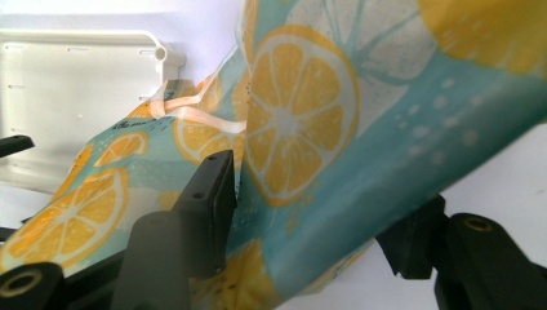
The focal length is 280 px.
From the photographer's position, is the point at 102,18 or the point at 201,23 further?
the point at 102,18

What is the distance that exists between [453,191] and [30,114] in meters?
0.557

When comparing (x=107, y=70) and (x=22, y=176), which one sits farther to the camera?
(x=22, y=176)

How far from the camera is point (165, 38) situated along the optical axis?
1.080 ft

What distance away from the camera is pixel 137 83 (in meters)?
0.346

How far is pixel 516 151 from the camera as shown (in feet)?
0.817

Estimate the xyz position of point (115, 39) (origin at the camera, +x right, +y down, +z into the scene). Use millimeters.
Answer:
(-185, -135, 326)

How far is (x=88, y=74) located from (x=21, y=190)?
0.228m

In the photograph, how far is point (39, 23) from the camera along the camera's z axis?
0.375 meters

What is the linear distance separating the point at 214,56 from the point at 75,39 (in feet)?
0.612

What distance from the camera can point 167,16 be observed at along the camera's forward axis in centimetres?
32.5

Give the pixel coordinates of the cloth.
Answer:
[361, 169]

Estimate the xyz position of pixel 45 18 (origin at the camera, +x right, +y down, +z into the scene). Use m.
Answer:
(-0.304, -0.181, 0.372)

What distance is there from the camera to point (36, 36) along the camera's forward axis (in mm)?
366

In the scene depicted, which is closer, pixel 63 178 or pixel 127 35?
pixel 127 35

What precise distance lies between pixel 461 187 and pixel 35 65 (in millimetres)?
551

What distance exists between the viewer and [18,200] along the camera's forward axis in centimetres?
43.7

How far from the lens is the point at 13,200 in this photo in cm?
44.0
